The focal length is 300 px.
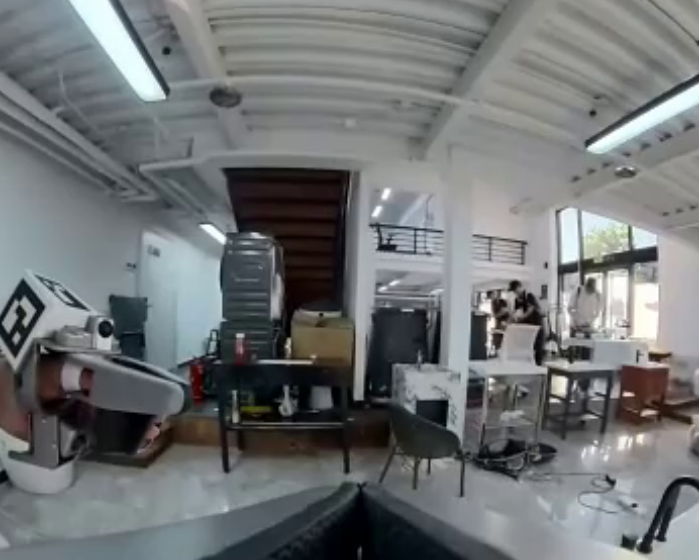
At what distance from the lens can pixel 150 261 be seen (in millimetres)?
3849

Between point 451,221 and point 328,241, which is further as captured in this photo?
point 328,241

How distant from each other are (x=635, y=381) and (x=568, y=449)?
172.9 cm

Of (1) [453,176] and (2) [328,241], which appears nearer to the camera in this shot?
(1) [453,176]

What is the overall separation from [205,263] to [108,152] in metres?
3.25

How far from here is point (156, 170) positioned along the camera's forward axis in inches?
109.52

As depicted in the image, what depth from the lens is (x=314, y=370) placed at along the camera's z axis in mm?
2154

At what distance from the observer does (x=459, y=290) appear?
9.111 ft

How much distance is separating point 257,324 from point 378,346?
48.44 inches

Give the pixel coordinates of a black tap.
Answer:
[661, 512]

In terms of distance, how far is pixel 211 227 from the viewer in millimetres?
4535

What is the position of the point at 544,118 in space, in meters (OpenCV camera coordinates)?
(1.604, -1.424, 2.234)

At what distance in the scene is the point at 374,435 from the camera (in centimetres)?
257.9

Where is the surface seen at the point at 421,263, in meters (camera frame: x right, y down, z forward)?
(2.044, -0.488, 8.660)

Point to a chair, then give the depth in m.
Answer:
(419, 431), 1.646 m

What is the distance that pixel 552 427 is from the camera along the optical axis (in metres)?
2.85

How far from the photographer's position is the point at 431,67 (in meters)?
1.94

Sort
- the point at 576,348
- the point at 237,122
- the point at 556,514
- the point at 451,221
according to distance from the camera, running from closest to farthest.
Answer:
the point at 556,514
the point at 237,122
the point at 451,221
the point at 576,348

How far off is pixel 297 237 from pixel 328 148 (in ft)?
4.42
